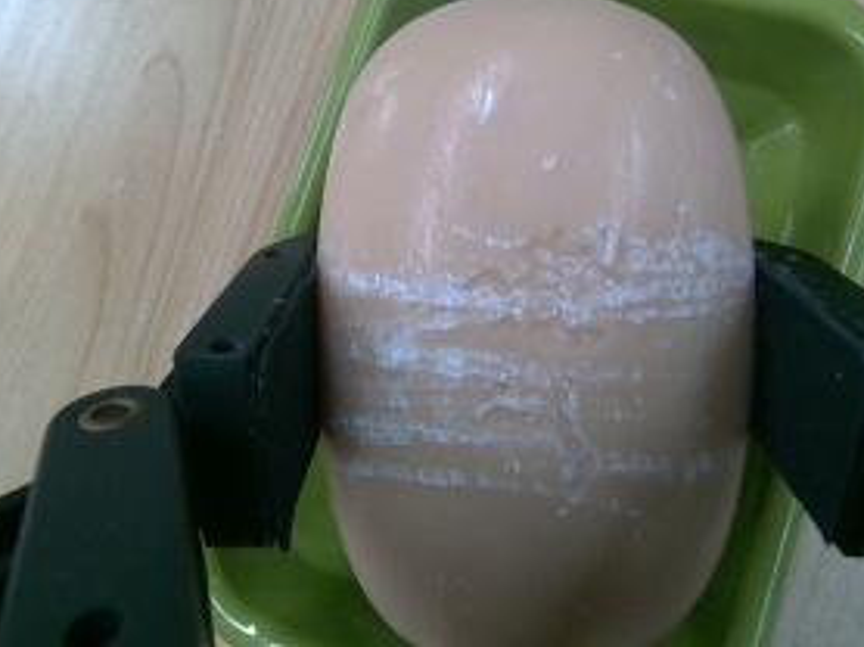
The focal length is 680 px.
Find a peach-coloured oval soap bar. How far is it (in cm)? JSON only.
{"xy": [536, 244], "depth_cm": 7.0}
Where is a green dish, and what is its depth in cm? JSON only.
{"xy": [800, 54], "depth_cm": 11.4}
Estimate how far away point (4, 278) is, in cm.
16.4
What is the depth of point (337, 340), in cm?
7.7
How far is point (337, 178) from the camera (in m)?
0.079
